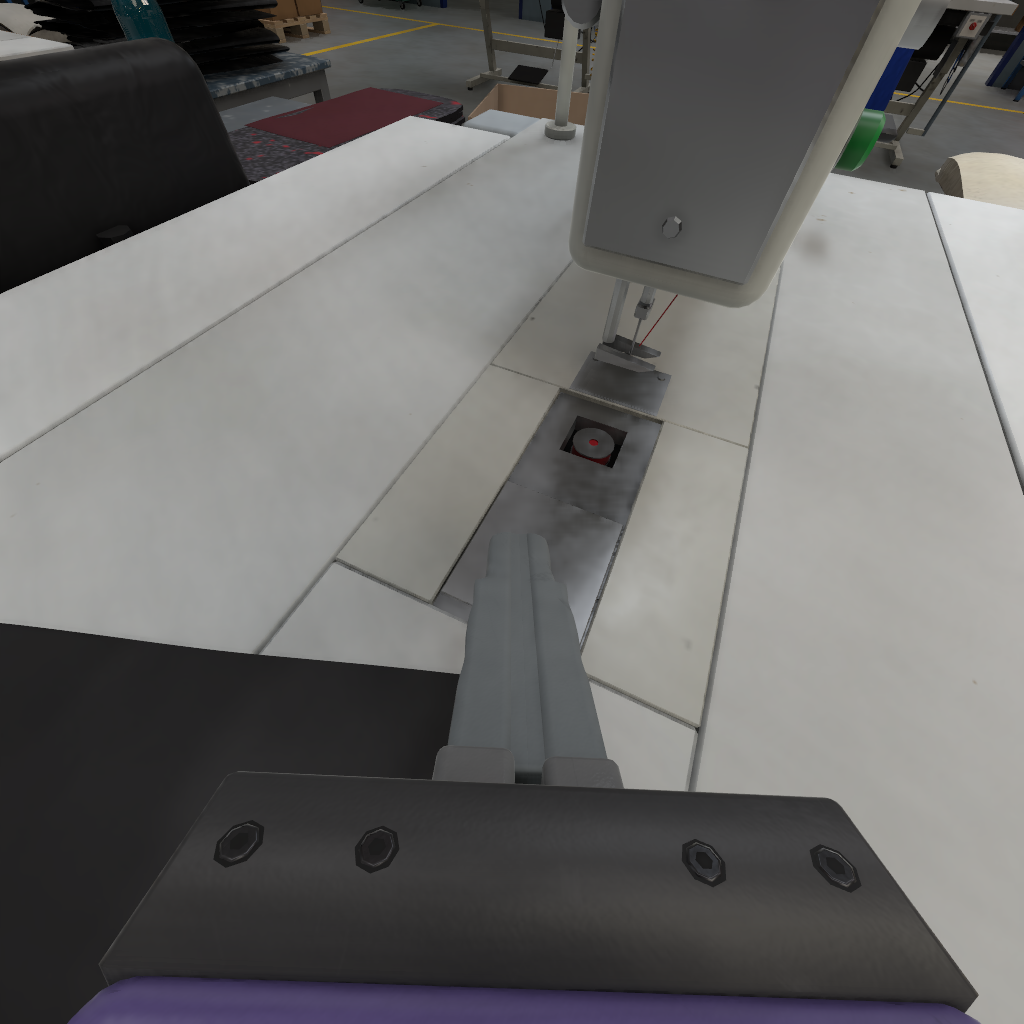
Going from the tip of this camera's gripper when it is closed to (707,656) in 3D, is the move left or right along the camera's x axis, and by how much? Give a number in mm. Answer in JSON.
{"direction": "right", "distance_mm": 84}

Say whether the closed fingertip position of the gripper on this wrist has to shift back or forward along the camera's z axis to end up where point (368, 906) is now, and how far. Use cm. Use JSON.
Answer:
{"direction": "back", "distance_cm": 12.4}

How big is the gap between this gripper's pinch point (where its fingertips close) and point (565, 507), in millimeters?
73

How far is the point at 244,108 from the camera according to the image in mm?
1233

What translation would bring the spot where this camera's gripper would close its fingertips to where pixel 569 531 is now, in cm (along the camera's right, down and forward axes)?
(2.8, -0.6, 5.6)

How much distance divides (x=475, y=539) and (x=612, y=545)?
0.070 metres

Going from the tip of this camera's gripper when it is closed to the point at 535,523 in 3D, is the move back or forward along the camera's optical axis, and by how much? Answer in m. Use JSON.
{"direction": "forward", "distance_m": 0.058}

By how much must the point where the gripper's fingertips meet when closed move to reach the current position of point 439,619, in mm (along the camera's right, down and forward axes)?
(-35, 32, 26)

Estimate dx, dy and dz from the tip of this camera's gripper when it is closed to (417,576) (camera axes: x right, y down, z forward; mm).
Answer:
(-47, 15, 38)

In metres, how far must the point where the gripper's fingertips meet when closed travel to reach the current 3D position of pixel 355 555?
0.089

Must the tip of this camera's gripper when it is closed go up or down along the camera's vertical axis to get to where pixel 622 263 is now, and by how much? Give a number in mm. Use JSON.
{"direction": "up", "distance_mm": 127}

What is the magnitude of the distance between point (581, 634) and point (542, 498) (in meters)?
0.077

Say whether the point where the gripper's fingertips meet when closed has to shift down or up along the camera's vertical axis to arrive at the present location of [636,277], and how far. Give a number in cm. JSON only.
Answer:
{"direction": "up", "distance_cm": 12.3}

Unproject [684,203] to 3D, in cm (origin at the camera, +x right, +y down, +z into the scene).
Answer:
(6.6, -11.8, 16.5)

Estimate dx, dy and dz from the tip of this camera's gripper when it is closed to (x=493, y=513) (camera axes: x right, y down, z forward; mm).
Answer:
(-12, -15, 61)

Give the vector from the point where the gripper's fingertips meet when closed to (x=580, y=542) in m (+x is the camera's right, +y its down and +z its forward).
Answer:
(0.033, 0.000, 0.053)

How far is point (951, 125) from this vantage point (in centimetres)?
371.1

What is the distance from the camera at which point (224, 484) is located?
23.1 cm

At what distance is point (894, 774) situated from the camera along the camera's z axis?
0.166m
